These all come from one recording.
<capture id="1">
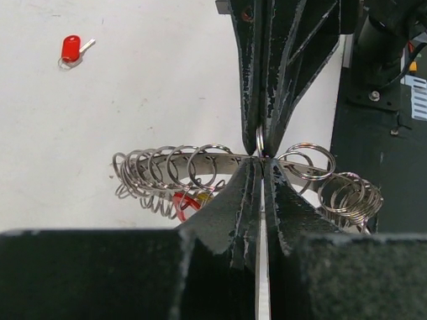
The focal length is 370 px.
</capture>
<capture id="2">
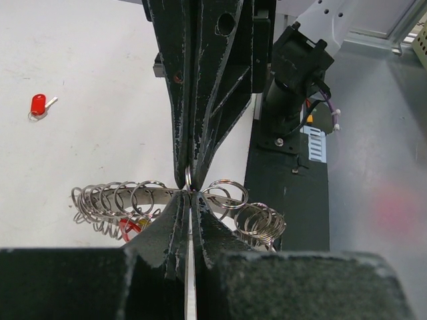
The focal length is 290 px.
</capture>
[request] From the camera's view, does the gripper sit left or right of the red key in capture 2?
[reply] Right
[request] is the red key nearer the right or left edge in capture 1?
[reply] Left
